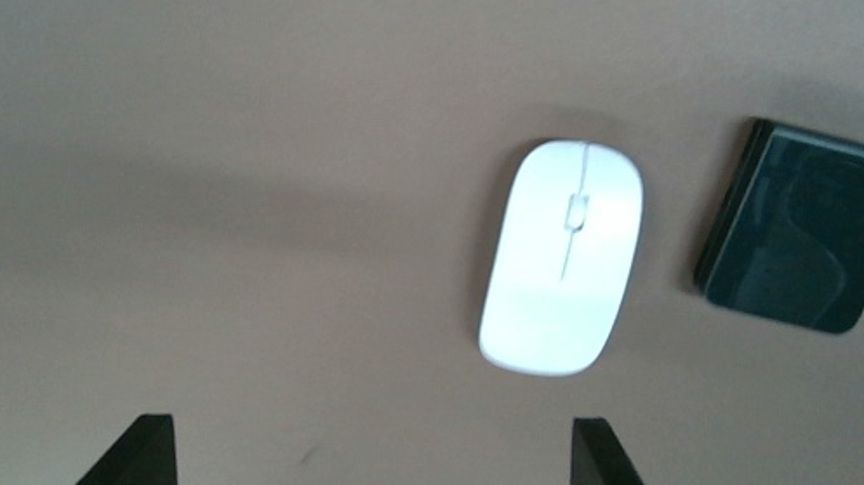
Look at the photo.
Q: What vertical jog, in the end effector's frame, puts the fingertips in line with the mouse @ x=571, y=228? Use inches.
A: Up by 1.6 inches
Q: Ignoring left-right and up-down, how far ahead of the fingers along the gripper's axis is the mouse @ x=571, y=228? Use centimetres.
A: About 11.9 centimetres
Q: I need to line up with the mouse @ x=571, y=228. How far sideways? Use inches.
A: Right by 2.9 inches
